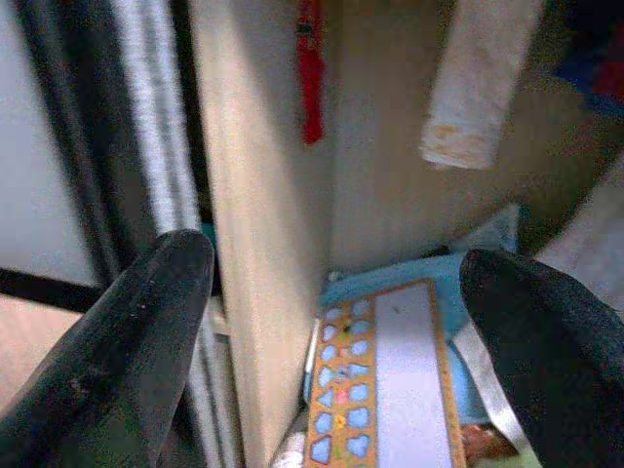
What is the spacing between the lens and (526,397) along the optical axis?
7.4 cm

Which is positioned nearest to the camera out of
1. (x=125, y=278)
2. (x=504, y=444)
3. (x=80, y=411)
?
(x=80, y=411)

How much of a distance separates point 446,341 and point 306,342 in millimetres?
229

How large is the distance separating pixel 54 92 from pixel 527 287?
0.186m

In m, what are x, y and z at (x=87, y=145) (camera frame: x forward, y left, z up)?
(0.174, 0.101, 0.039)

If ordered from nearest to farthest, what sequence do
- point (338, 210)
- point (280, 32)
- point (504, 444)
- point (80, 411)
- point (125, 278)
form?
point (80, 411), point (125, 278), point (280, 32), point (504, 444), point (338, 210)

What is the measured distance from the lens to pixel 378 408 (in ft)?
1.759

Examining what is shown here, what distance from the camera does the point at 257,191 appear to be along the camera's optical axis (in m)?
0.378

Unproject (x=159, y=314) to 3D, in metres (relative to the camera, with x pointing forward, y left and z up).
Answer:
(0.068, 0.026, -0.014)

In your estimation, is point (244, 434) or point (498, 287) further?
point (244, 434)

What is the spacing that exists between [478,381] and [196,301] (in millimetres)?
509

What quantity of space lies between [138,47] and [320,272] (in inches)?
22.04

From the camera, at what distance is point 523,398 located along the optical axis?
0.249 feet

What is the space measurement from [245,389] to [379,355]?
8.51 inches

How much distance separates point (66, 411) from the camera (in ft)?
0.168

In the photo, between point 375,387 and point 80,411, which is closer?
point 80,411

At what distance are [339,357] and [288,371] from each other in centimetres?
9.0

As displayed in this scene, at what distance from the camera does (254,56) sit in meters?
0.327

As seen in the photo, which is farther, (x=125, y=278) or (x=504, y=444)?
(x=504, y=444)

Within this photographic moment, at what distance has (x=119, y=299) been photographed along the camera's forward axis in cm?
6.7

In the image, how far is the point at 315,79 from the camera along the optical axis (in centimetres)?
44.2

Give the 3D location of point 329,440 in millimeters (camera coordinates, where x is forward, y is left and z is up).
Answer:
(539, -19, -281)

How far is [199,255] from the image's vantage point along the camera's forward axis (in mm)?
92
